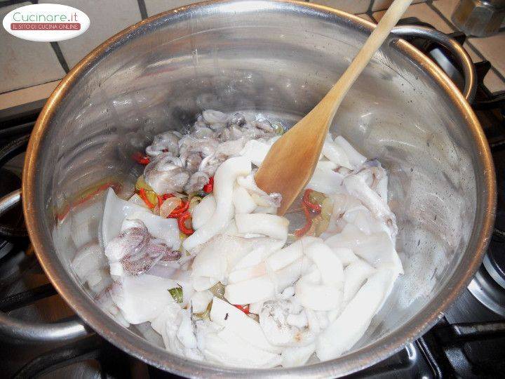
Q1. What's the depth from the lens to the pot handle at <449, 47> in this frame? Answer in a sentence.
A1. Its depth is about 361 millimetres.

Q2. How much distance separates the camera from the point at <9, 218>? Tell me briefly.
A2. Close to 361 millimetres.

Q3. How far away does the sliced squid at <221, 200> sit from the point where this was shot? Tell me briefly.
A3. About 387 millimetres.

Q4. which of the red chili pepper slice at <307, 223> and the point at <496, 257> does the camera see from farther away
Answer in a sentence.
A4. The red chili pepper slice at <307, 223> sits farther back.

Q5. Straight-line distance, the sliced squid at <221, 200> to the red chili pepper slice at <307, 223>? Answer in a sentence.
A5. They're about 72 millimetres apart.

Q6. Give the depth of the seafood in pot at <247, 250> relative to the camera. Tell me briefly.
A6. About 374 millimetres.

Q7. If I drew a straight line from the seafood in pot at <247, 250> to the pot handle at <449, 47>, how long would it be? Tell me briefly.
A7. About 191 millimetres, straight-line.

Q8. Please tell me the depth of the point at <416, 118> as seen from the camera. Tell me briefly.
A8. About 375 millimetres from the camera.

